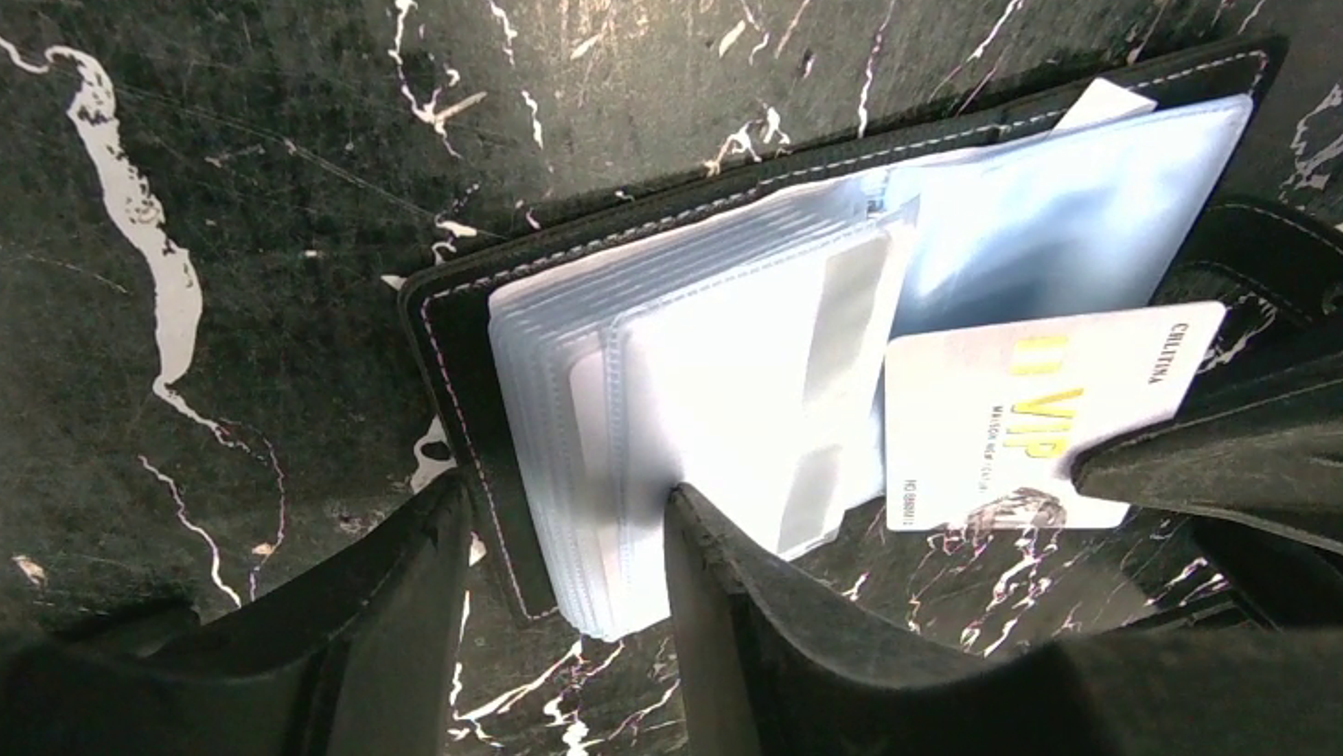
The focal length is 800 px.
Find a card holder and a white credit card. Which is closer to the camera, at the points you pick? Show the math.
Card holder: at (1216, 70), depth ~ 13.8 cm
White credit card: at (1010, 392), depth ~ 15.9 cm
Depths: 13.8 < 15.9
Closer: card holder
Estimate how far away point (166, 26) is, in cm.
8.6
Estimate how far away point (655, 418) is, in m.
0.131
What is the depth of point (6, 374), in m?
0.108
